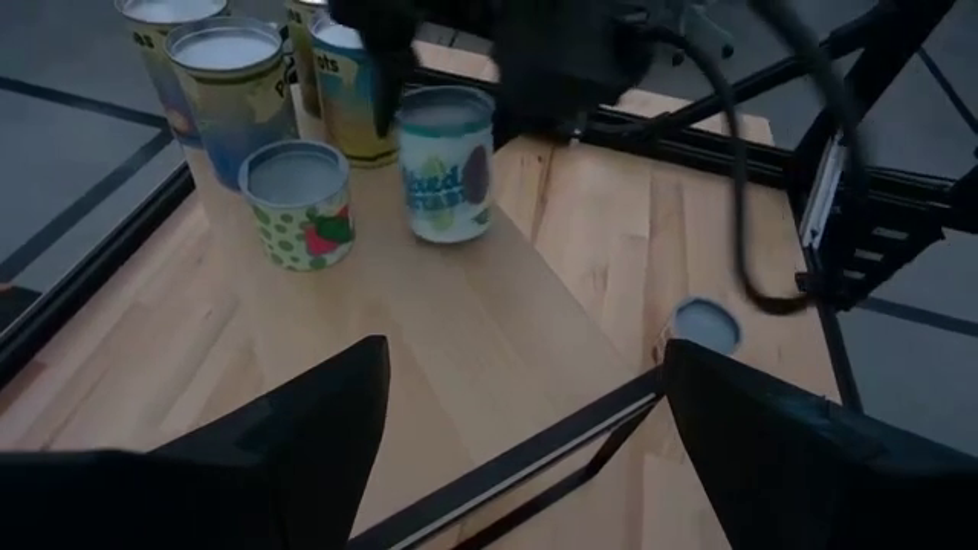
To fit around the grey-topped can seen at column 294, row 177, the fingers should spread 5.4 centimeters.
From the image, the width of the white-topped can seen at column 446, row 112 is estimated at 5.7 centimeters.
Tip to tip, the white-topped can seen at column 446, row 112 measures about 10.0 centimeters.
